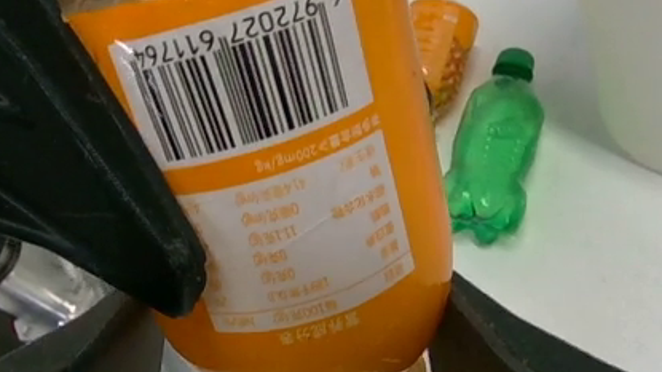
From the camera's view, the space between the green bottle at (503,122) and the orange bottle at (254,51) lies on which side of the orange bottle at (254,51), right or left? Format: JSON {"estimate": "right"}
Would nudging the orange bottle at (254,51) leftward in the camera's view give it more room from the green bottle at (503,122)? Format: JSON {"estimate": "yes"}
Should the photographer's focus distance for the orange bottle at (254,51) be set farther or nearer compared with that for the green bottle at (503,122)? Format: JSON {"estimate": "nearer"}
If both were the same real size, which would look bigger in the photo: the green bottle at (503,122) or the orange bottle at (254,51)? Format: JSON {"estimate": "the orange bottle"}
